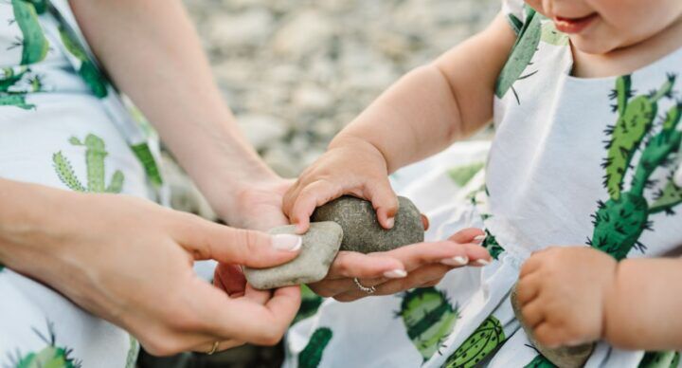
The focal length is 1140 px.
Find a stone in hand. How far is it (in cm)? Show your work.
Position in the image: (369, 225)
Endpoints: (312, 216), (423, 232)
Apparent span = √((423 − 312)² + (232 − 216)²) = 112 px
Actual span ≈ 6.3 cm
Distance = focal length × actual span / apparent span = 1140 × 6.3 / 112 = 64.1 cm
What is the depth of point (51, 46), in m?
0.696
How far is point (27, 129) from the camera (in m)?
0.647
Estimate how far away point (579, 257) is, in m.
0.559
